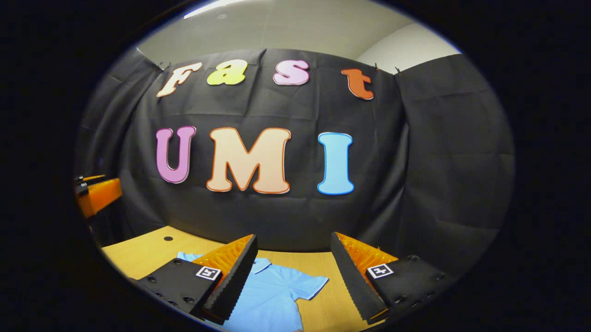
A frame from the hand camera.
Question: i need the depth for pixel (250, 204)
In cm, please.
Answer: 57

Question: Quick one: pixel (225, 155) nearer the lens than pixel (374, 138)?
Answer: yes

Question: Camera distance of pixel (400, 81) (cm)?
Answer: 76

